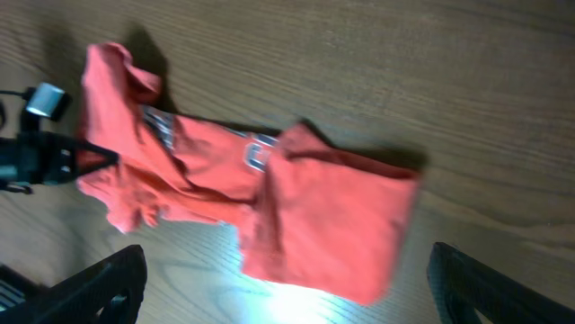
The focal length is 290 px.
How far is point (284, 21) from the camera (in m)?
0.329
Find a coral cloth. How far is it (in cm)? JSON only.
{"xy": [314, 201], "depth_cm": 33.2}
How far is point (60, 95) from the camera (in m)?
0.390
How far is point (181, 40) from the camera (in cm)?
37.3
